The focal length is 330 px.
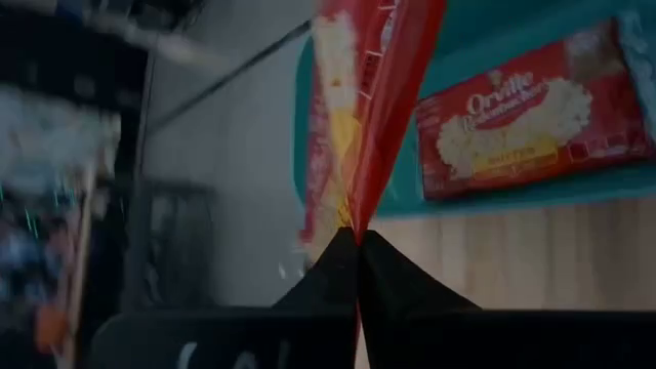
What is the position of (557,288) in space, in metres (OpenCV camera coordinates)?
(0.164, 0.073, 0.238)

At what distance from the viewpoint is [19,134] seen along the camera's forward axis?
8.765ft

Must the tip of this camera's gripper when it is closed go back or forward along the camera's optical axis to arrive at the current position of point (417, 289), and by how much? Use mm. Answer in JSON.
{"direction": "back", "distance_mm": 44}

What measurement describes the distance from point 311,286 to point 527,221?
0.813 feet

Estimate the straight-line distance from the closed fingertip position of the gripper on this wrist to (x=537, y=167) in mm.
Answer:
200

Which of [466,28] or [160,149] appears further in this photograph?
[160,149]

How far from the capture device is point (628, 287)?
0.690ft

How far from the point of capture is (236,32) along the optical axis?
2.63 meters

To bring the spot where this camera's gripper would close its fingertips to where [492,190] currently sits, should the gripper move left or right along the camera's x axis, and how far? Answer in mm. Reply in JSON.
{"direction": "right", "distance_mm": 120}

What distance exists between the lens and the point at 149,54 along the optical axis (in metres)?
4.05

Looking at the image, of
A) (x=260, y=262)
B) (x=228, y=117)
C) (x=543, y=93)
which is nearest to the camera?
(x=543, y=93)

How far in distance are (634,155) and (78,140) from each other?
3782 millimetres

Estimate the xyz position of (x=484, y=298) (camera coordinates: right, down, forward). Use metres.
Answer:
(0.128, 0.092, 0.273)

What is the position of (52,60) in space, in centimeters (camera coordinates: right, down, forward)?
(-266.5, -121.4, 315.3)

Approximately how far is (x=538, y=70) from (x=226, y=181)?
241.3 cm

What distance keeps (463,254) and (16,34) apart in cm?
425.5

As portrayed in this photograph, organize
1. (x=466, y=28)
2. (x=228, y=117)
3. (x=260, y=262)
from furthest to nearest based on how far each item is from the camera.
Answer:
(x=228, y=117), (x=260, y=262), (x=466, y=28)

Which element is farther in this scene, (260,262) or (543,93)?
(260,262)

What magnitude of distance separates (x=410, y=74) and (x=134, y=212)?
10.116 feet

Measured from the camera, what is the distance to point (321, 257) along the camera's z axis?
0.267ft

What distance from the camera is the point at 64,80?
317.3 cm

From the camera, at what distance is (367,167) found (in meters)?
0.10

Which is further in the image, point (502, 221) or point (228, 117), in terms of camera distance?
point (228, 117)

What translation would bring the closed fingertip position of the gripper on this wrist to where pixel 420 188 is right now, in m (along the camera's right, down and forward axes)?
(0.077, -0.018, 0.210)

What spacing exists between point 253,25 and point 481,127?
8.307 feet

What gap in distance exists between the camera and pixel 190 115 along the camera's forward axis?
316.9 cm

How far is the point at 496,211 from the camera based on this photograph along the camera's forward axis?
0.28m
